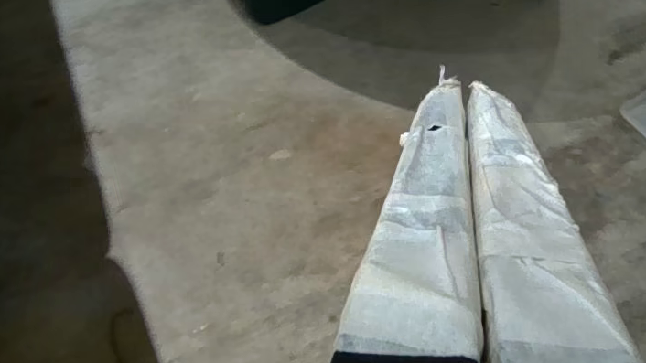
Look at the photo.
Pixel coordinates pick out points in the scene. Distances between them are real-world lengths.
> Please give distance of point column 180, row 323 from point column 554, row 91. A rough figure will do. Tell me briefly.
About 65 cm.
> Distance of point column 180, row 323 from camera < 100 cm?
Yes
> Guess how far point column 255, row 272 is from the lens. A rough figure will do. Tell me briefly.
Roughly 80 cm.
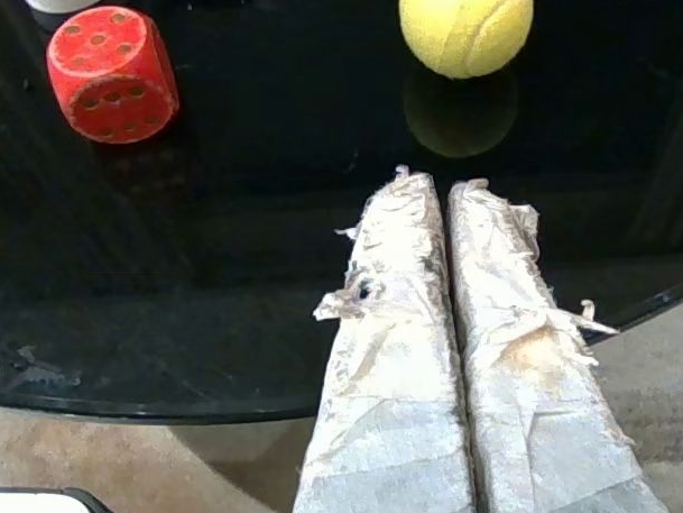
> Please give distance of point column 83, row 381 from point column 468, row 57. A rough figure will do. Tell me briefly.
About 22 cm.
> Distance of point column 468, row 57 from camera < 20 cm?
No
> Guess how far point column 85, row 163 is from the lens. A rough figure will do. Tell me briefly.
Roughly 37 cm.
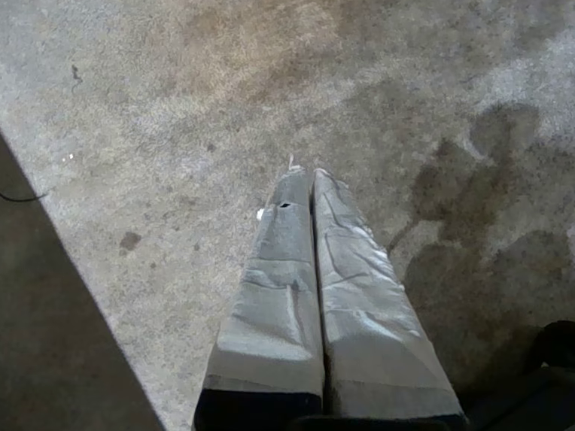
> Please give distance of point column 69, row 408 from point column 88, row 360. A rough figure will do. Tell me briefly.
About 6 cm.
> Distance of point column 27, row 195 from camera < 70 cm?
Yes
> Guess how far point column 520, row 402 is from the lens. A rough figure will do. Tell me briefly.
Roughly 38 cm.
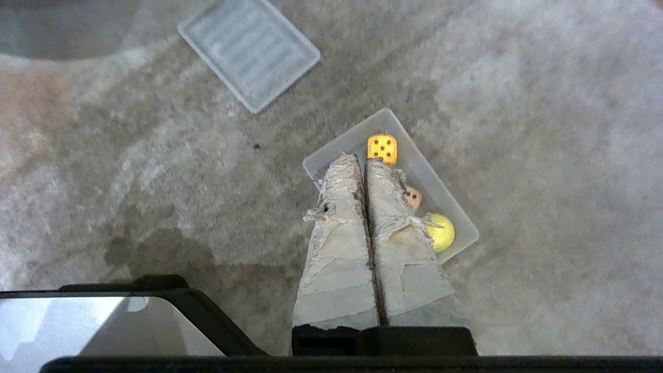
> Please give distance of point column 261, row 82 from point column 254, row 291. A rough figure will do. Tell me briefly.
About 42 cm.
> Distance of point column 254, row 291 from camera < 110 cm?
Yes
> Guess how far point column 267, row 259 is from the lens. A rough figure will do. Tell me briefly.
Roughly 63 cm.
